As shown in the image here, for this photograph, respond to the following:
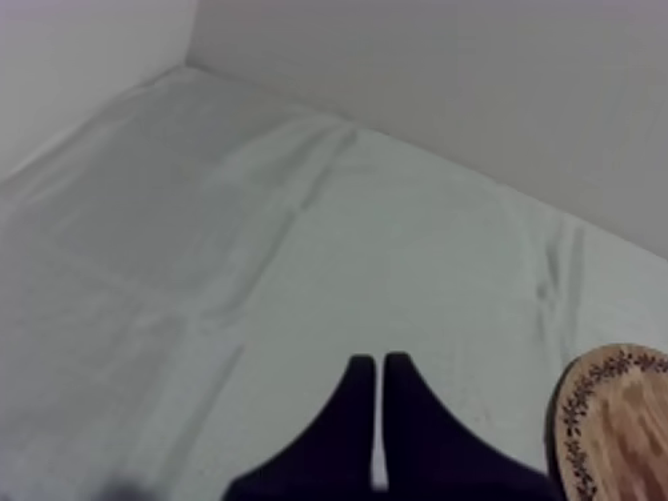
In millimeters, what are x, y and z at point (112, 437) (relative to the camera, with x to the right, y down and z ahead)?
(-131, 109, 269)

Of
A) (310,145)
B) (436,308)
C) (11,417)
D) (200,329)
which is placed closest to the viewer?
(11,417)

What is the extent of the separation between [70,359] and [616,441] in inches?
15.42

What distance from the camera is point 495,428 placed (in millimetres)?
328

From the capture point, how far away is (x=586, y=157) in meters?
0.57

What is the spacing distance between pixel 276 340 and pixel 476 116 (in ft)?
1.28

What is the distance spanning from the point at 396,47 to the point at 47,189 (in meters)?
0.42

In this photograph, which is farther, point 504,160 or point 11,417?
point 504,160

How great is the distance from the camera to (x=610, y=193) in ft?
1.90

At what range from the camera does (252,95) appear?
25.00 inches

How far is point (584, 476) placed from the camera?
11.51 inches

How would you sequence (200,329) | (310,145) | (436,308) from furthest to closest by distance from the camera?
(310,145) > (436,308) > (200,329)

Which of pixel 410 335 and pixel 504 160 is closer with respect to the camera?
pixel 410 335

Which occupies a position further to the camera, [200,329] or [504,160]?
[504,160]

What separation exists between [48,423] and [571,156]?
59.9cm

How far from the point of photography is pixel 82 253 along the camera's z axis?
1.228 feet

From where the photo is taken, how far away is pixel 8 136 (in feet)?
1.38

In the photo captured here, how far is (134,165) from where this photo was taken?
1.555ft

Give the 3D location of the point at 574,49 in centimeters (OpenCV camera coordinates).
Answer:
(27.1, -23.1, 51.1)

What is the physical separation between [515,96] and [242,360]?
44.0 cm

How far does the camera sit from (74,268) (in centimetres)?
36.1

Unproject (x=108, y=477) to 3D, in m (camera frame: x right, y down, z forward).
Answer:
(-0.128, 0.126, 0.250)

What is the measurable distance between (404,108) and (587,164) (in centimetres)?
23.8
